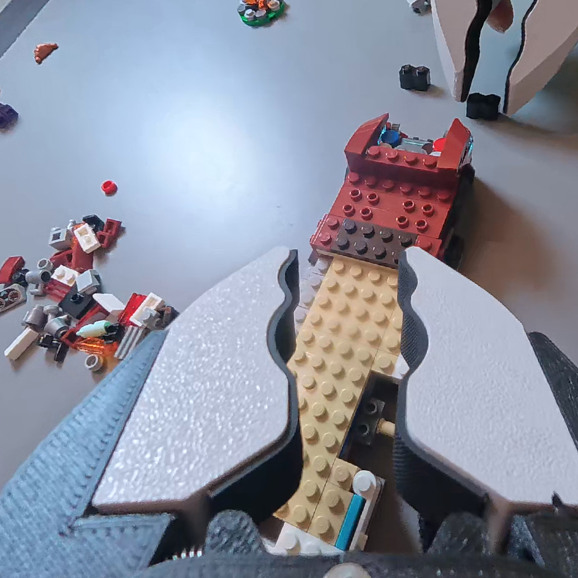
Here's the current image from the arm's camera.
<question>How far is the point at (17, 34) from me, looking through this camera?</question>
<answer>16.1 in.</answer>
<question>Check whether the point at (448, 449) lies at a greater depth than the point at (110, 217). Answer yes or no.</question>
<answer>No.</answer>
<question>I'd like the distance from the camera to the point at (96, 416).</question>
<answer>3.2 in.</answer>
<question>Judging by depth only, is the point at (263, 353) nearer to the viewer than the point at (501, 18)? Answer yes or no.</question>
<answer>Yes.</answer>
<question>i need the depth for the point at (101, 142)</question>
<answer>12.0 in.</answer>
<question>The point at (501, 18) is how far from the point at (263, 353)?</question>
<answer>9.1 in.</answer>
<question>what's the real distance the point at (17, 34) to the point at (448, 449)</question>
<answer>19.0 in.</answer>
